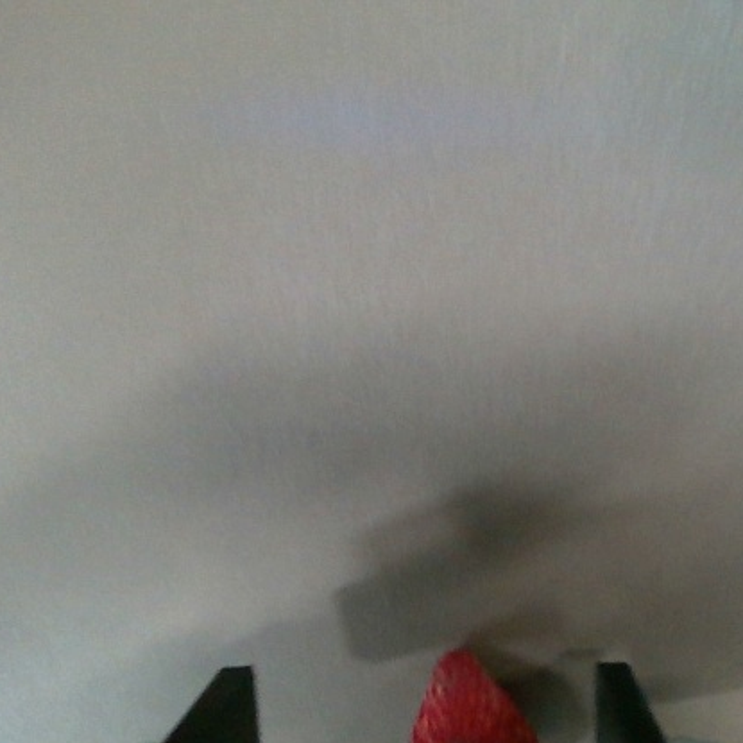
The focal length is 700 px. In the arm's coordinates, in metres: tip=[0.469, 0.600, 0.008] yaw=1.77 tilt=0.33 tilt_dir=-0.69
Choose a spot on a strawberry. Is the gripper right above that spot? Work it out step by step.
Strawberry: pixel (473, 742)
Going straight down, the gripper lands at: (426, 684)
Offset right in the picture: about 0.016 m
Offset up in the picture: about 0.005 m (measured parallel to the ground, though from here the point appears below the landing spot)
Picture right, in the arm's axes = (cos(yaw), sin(yaw)) = (cos(1.77), sin(1.77)) = (-0.198, 0.980)
Picture up, in the arm's axes = (-sin(yaw), cos(yaw)) = (-0.980, -0.198)
Move = offset right * picture right + offset up * picture up = 0.016 * (-0.198, 0.980) + 0.005 * (-0.980, -0.198) = (-0.008, 0.015) m
Goal = tip + move = (0.469, 0.600) + (-0.008, 0.015) = (0.461, 0.615) m
Distance to move = sqrt((-0.008)^2 + 0.015^2) = 0.017 m
Lined up (within 0.02 m)? 0.017 < 0.02, so yes
